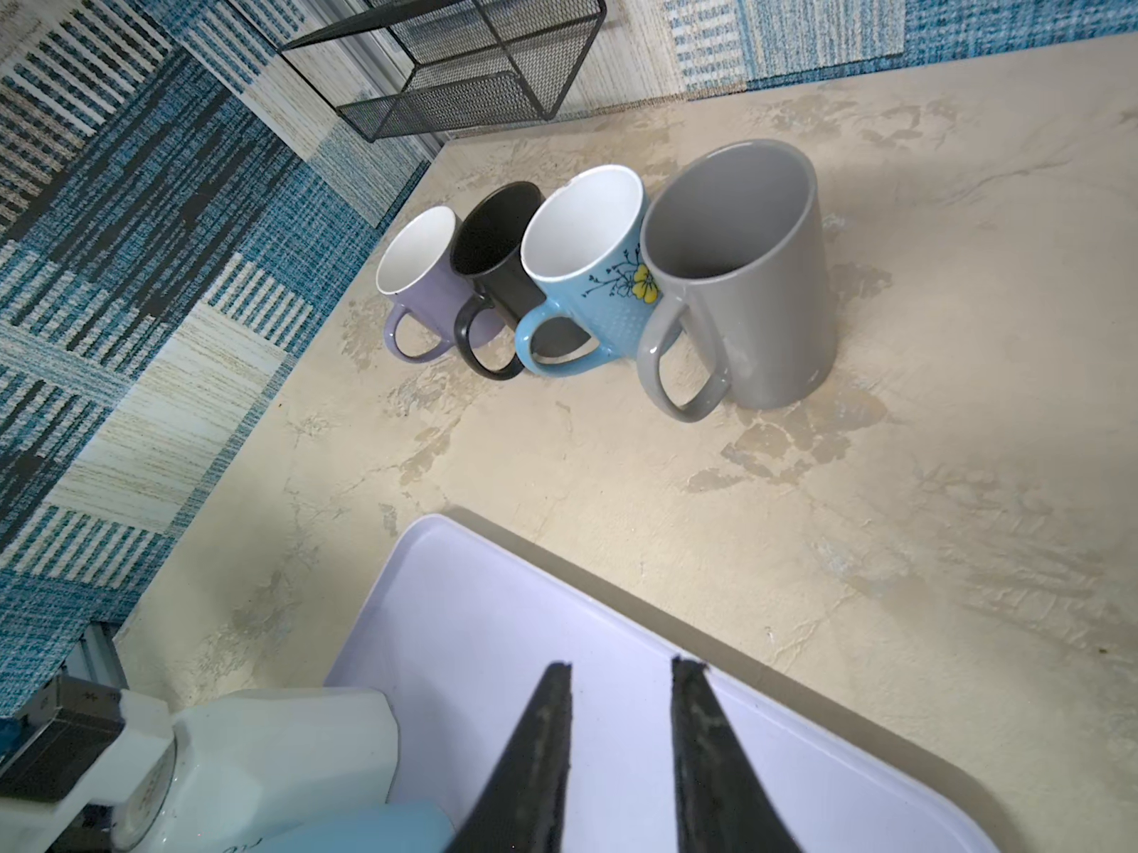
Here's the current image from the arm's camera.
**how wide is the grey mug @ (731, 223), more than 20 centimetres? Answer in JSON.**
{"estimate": false}

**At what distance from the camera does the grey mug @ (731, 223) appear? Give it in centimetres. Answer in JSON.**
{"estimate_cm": 26.1}

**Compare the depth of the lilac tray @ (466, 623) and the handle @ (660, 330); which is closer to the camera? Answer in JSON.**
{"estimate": "handle"}

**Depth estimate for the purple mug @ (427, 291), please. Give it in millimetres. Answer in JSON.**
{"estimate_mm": 386}

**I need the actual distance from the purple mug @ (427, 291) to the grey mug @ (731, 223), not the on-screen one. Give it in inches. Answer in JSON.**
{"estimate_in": 9.8}

